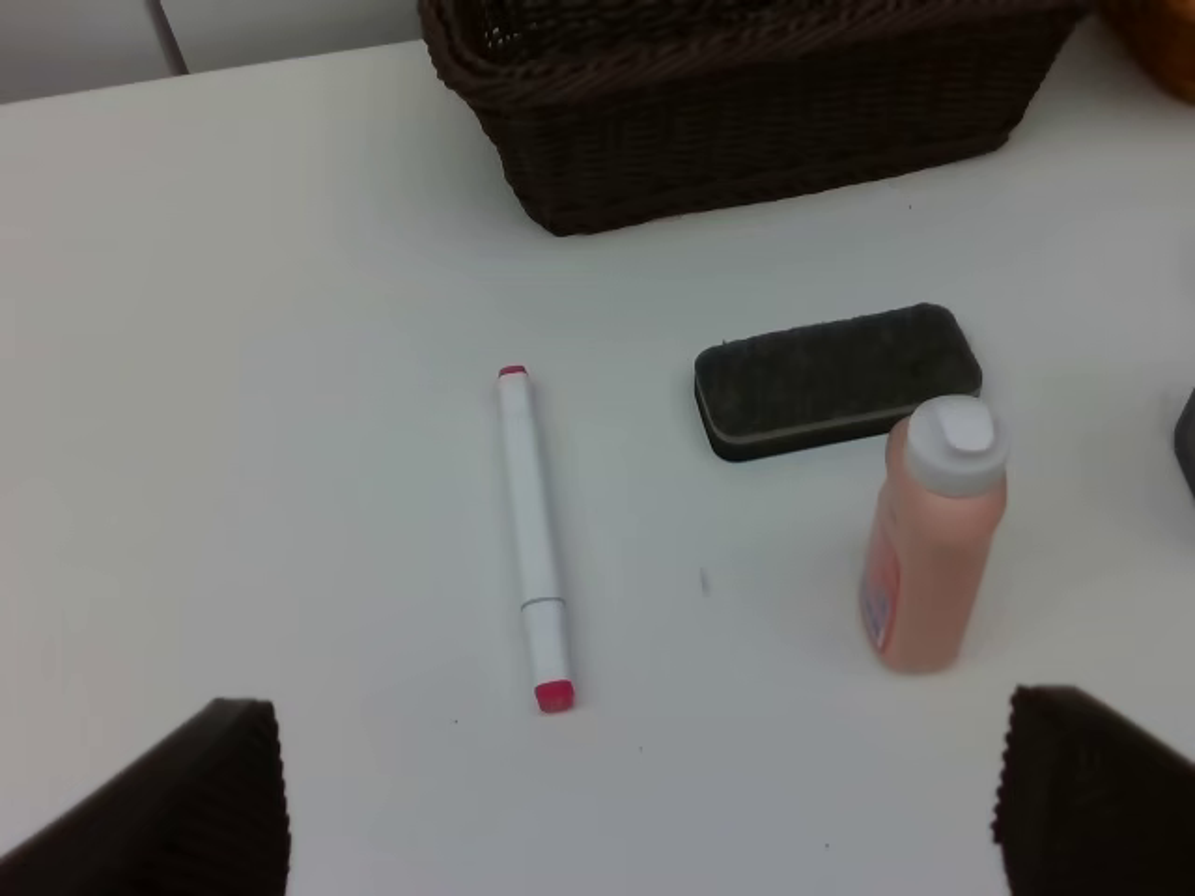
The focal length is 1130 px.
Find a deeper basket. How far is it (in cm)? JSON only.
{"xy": [624, 111], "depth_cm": 47.3}
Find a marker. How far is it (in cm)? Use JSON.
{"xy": [542, 602], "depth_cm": 40.0}
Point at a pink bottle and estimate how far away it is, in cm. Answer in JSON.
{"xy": [943, 495], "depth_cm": 32.4}
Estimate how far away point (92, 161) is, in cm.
59.0
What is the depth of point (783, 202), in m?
0.543
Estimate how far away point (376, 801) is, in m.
0.376
